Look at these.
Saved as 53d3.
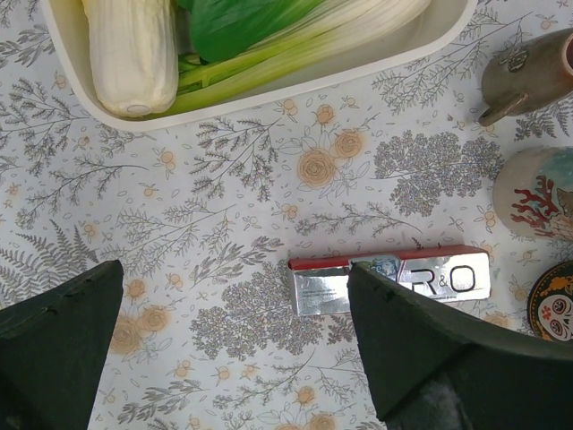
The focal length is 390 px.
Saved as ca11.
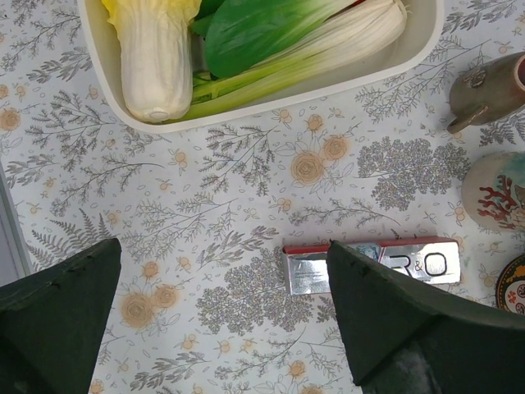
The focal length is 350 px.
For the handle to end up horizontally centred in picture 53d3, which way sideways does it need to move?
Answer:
left
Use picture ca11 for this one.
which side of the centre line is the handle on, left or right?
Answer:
right
